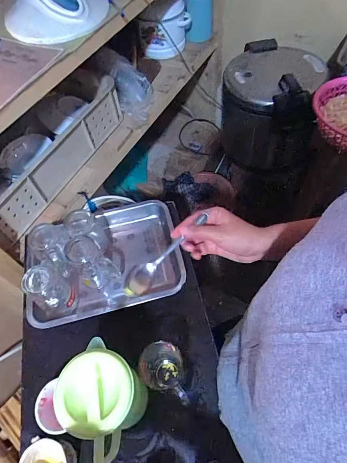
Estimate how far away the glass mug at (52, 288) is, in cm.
64.7
